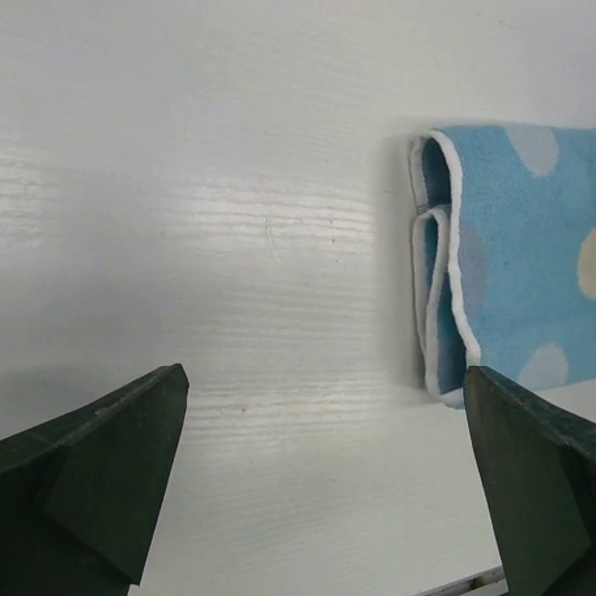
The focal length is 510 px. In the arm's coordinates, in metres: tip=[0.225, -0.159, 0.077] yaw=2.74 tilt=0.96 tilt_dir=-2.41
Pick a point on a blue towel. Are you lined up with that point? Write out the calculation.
Blue towel: pixel (552, 231)
Spot straight below the gripper: (235, 350)
Gap right in the image: about 0.171 m
Gap up in the image: about 0.056 m
Image right, in the arm's axes = (cos(yaw), sin(yaw)) = (cos(2.74), sin(2.74)) = (-0.920, 0.391)
Image up, in the arm's axes = (-sin(yaw), cos(yaw)) = (-0.391, -0.920)
Move = gap right * image right + gap up * image up = 0.171 * (-0.920, 0.391) + 0.056 * (-0.391, -0.920) = (-0.179, 0.015) m
New position = tip + move = (0.225, -0.159) + (-0.179, 0.015) = (0.046, -0.144) m
Length of the move = sqrt((-0.179)^2 + 0.015^2) = 0.180 m
Lined up (within 0.02 m)? 0.180 >= 0.02, so no
